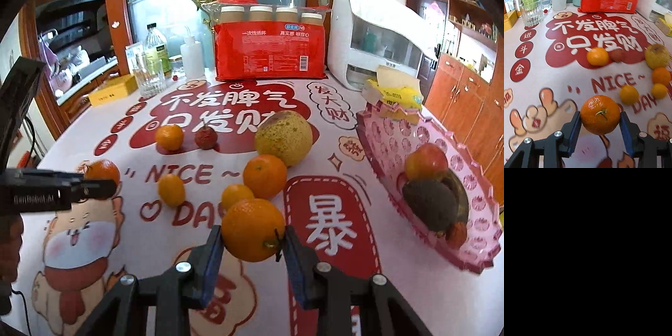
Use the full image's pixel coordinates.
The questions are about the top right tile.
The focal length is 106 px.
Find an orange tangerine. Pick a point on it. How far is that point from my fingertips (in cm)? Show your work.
Where the fingertips would meet: pixel (598, 115), depth ≈ 13.1 cm
Orange tangerine: pixel (600, 115), depth ≈ 10.1 cm
Ahead = object depth - fingertip depth = 10.1 - 13.1 = -3.0 cm
Right of the fingertips ≈ 0.2 cm
Down from the fingertips ≈ -0.8 cm
Distance = √(ahead² + right² + down²) = √((-3.0)² + 0.2² + (-0.8)²) = 3.1 cm
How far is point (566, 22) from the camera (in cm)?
28.3
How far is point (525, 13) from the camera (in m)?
0.21
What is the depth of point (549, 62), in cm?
20.2
